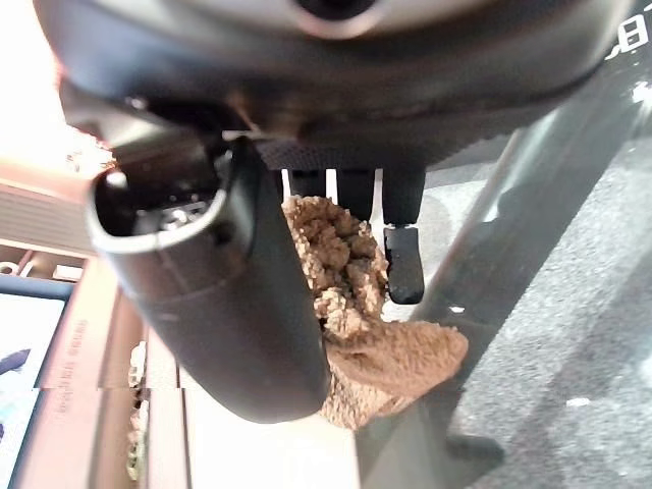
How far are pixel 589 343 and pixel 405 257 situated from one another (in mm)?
108

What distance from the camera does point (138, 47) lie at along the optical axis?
0.040 meters

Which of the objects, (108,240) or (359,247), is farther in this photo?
(359,247)

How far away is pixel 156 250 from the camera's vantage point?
0.152 ft

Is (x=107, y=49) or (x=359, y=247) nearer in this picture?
(x=107, y=49)

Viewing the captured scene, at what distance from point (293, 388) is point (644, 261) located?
0.556ft

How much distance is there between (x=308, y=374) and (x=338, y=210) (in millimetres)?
69

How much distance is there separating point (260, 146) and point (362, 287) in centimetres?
6.2

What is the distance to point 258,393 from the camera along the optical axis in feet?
0.238

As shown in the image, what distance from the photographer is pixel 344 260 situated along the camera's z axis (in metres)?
0.116

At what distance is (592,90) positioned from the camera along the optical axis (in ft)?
0.529

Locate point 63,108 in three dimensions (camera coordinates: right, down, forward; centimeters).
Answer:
(-3.9, -2.2, 4.6)

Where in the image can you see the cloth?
[351, 307]

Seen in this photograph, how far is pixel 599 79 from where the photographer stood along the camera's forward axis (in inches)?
6.26

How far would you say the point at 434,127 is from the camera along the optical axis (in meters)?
0.055

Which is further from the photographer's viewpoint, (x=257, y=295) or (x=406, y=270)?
(x=406, y=270)

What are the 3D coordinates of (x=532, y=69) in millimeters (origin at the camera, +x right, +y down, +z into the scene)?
(30, -27, 45)

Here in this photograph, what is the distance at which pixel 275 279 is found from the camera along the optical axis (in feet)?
0.192
